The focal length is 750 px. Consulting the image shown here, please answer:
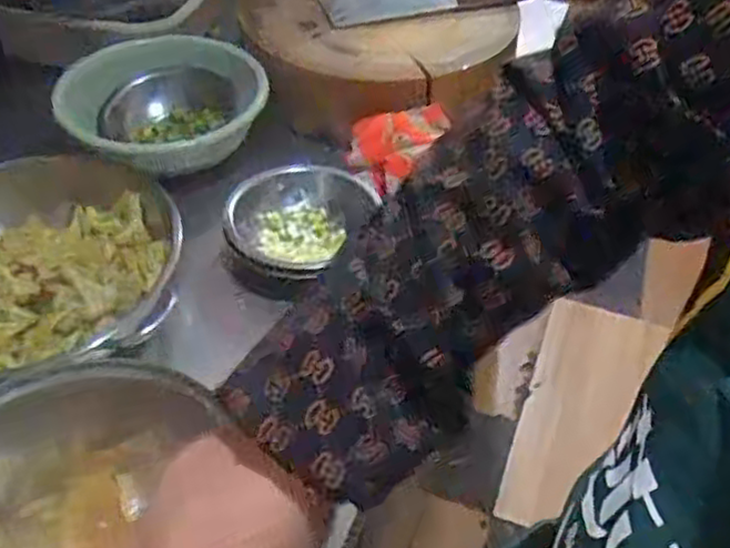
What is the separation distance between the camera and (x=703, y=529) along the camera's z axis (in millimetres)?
254

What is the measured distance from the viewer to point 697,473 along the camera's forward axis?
10.13 inches

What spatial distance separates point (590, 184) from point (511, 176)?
0.123 feet

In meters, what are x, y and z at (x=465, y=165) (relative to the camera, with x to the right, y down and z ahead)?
(0.048, -0.052, 0.358)

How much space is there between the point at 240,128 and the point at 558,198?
2.037 ft

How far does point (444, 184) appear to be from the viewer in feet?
1.185

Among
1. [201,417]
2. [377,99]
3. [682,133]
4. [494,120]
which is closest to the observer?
[682,133]

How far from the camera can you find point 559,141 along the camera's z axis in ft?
1.125

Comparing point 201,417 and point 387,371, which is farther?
point 201,417

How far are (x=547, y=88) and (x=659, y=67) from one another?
0.053 m

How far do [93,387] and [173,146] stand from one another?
0.331 metres

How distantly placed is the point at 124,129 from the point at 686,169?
2.586 feet

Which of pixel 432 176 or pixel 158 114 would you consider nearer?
pixel 432 176

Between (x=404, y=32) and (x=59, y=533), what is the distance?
2.451ft

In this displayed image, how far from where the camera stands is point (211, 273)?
2.794 feet

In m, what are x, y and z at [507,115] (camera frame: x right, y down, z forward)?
(0.068, -0.076, 0.355)

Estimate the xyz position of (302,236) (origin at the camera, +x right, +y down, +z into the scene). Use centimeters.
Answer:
(-7.0, -4.2, 85.0)

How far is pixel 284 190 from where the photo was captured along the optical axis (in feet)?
2.858

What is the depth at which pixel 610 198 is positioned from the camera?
1.150 feet

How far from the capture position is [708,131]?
31.9 centimetres

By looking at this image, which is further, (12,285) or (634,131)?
(12,285)

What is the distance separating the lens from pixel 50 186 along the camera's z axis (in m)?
0.828

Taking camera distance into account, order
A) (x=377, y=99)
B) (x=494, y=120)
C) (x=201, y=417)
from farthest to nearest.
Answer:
(x=377, y=99) > (x=201, y=417) > (x=494, y=120)
